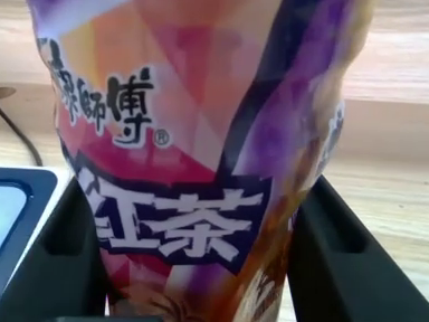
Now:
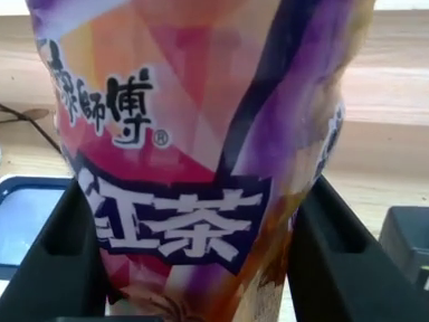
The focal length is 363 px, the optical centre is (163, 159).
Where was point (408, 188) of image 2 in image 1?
out of view
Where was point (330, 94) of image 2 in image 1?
on the gripper
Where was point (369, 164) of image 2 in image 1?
[414, 153]
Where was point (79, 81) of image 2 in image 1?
on the gripper
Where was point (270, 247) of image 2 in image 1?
on the gripper
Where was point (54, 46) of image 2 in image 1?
on the gripper
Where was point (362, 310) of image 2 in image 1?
on the gripper
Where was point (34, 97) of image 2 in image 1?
out of view
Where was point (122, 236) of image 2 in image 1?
on the gripper
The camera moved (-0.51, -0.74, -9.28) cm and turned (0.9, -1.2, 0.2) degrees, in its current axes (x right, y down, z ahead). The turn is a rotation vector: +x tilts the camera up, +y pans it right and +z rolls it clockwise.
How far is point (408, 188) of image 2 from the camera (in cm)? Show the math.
Same point in image 1: out of view, so can't triangulate
Depth by eye: about 35.5 cm
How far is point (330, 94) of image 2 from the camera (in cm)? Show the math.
Same point in image 1: it moves with the camera, so can't triangulate
Depth by eye: about 6.5 cm
